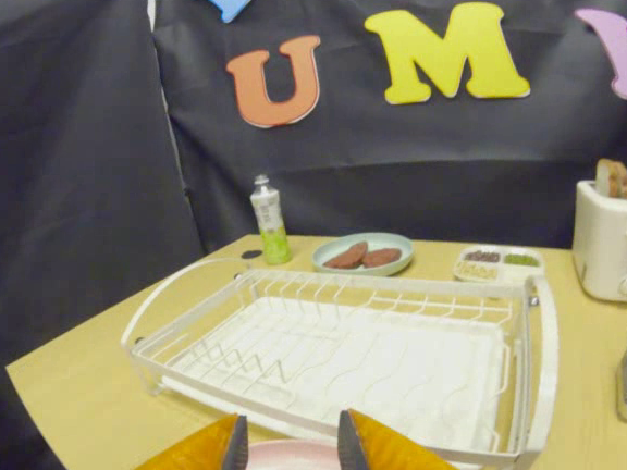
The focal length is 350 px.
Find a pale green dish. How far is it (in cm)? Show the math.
Position in the image: (380, 239)
Edge pixels: (314, 254), (413, 254)
Size in the image = 413 - 314 = 99 px
Actual size ≈ 20.7 cm
Depth = focal length · actual size / size in the image = 350 · 20.7 / 99 = 73.2 cm
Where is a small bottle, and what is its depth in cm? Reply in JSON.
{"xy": [265, 196], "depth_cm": 69.2}
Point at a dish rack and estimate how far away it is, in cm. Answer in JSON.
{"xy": [303, 345], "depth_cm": 43.3}
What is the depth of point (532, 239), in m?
0.682
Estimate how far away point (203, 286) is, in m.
0.699
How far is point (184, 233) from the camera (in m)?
1.144
